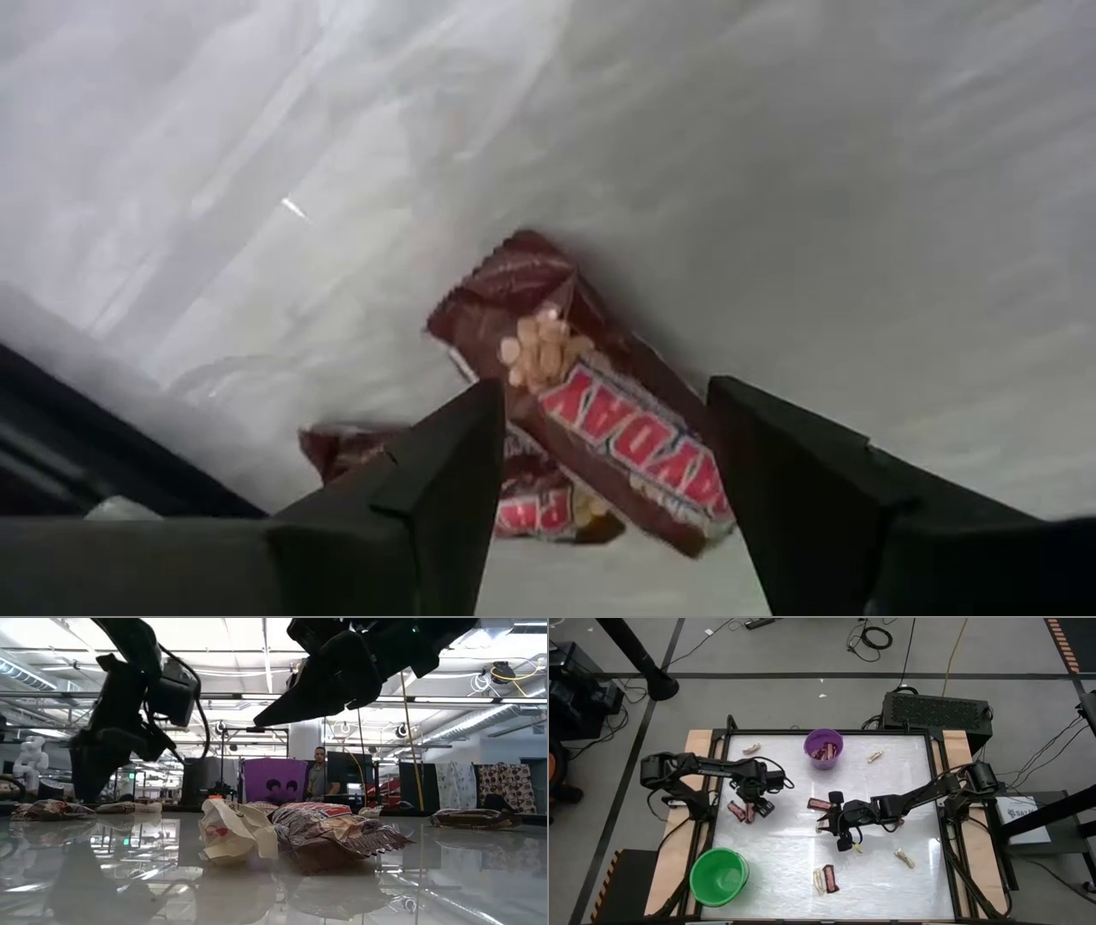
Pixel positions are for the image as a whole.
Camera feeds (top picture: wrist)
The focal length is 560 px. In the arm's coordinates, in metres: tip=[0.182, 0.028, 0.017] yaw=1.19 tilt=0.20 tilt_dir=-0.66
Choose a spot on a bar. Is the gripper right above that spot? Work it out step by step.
Bar: pixel (592, 411)
Where the gripper would land: (603, 395)
Offset right in the picture ≈ -0.003 m
Offset up in the picture ≈ -0.004 m
Picture right, in the arm's axes = (cos(yaw), sin(yaw)) = (cos(1.19), sin(1.19)) = (0.372, 0.928)
Picture up, in the arm's axes = (-sin(yaw), cos(yaw)) = (-0.928, 0.372)
Move = offset right × picture right + offset up × picture up = -0.003 × (0.372, 0.928) + (-0.004) × (-0.928, 0.372) = (0.003, -0.004) m
Goal = tip + move = (0.182, 0.028) + (0.003, -0.004) = (0.185, 0.024) m
Length of the move = √(0.003² + (-0.004)²) = 0.005 m
Lined up (within 0.02 m)? 0.005 < 0.02, so yes
